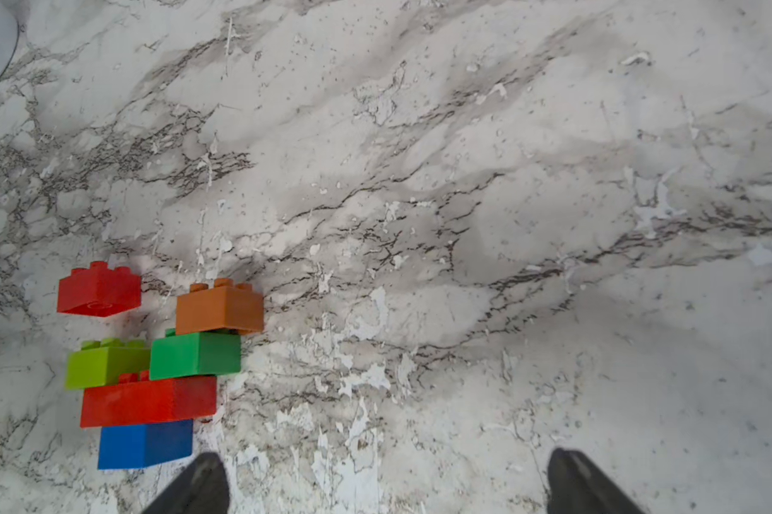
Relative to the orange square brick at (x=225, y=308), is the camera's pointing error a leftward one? No
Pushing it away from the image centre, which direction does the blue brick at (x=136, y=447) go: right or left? Left
